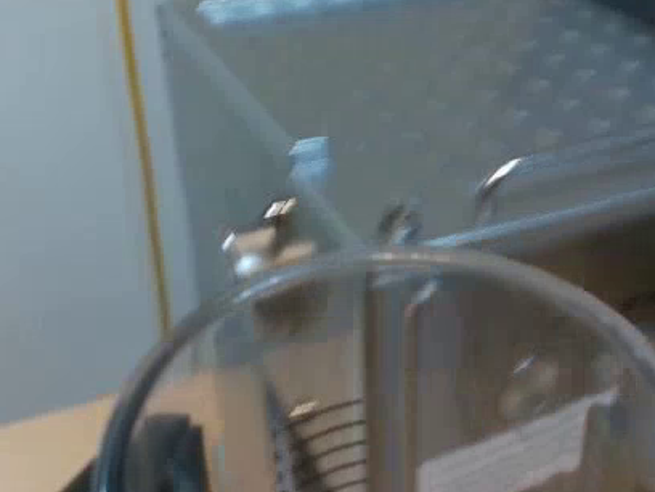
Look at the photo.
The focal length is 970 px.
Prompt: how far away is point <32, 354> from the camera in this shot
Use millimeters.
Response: 1133 mm

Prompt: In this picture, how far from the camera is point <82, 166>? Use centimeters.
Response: 106.3 cm

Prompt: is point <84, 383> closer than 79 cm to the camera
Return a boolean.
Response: false

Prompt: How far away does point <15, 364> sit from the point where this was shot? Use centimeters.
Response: 113.1 cm

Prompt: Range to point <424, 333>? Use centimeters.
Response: 11.5 cm

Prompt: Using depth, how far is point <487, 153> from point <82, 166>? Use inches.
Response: 33.6 in

